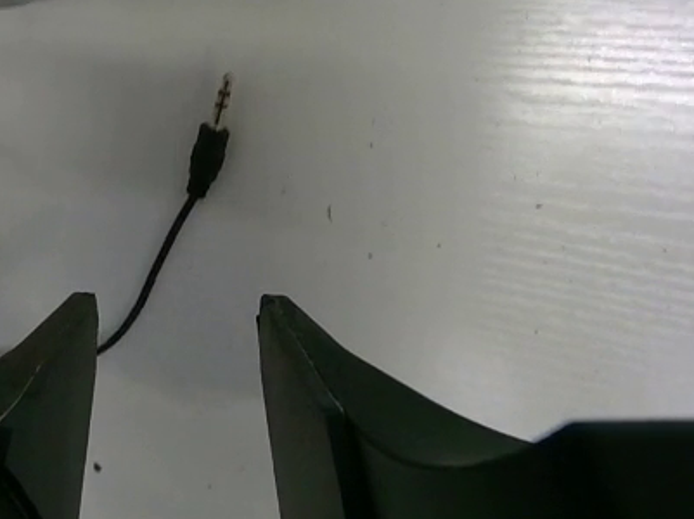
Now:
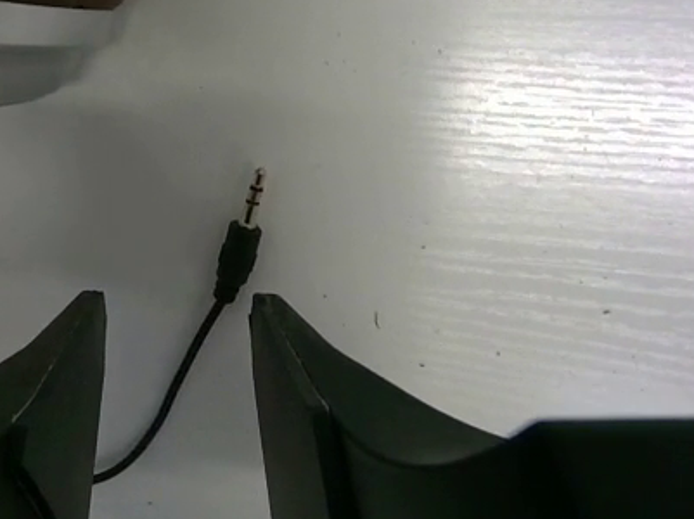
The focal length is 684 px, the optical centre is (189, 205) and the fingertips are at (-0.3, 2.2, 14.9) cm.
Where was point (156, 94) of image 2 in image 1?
[132, 6]
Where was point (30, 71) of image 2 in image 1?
out of view
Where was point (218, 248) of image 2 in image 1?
[190, 148]
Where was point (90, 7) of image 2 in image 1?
out of view
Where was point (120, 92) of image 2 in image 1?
[99, 6]
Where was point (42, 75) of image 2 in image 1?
out of view
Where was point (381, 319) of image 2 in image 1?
[333, 213]
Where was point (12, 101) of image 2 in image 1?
out of view
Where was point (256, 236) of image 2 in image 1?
[225, 137]
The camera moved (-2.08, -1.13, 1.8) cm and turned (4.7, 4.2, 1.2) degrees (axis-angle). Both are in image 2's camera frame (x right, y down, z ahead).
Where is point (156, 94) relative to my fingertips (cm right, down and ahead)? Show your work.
In image 1: (132, 6)
Lens distortion: small
With the camera's turn undone = (132, 6) rotated by (-4.7, -4.2, -1.2) degrees = (79, 66)
Disparity in x = 79 - 156 = -77 px
Pixels from centre = 79 - 189 = -110 px
Depth = (focal length * move right - pixels from centre * move ahead) / disparity = (684 * (-2.08) - (-110) * 1.8) / (-77) = (-1422.72 - (-198)) / (-77) = -1224.72 / (-77) = 15.9 cm
Right of the camera = (x - centre x) * depth / focal length = (156 - 189) * 15.9 / 684 = -0.8 cm
Down from the camera = (y - centre y) * depth / focal length = (94 - 205) * 15.9 / 684 = -2.6 cm
Offset = (right, down, depth) - fingertips = (-0.8, -2.6, 15.9) - (-0.3, 2.2, 14.9) = (-0.5, -4.8, 1.0) cm
Is that point where the fingertips would close? no
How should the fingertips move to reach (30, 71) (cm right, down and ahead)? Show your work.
In image 1: out of view, so can't triangulate
Depth ~ 12.9 cm
Right of the camera = (x - centre x) * depth / focal length = (30 - 189) * 12.9 / 684 = -3.0 cm
Down from the camera = (y - centre y) * depth / focal length = (71 - 205) * 12.9 / 684 = -2.5 cm
Offset = (right, down, depth) - fingertips = (-3.0, -2.5, 12.9) - (-0.3, 2.2, 14.9) = (-2.7, -4.7, -2.0) cm
Is that point where the fingertips would close? no
